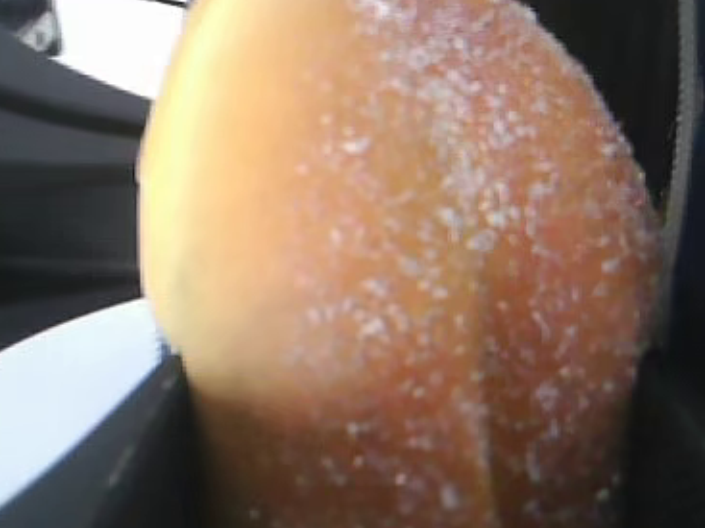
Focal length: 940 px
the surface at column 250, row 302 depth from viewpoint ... 93 millimetres
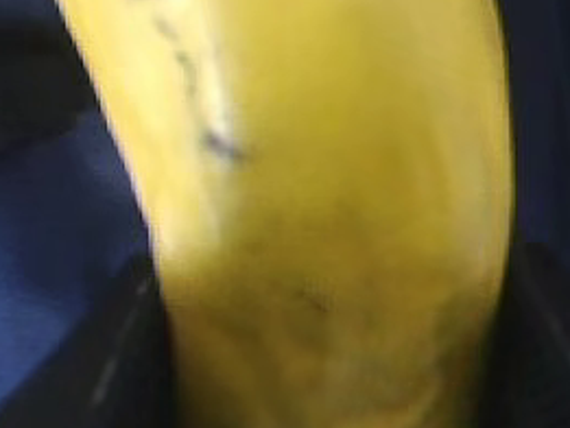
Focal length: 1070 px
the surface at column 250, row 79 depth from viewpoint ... 84 millimetres
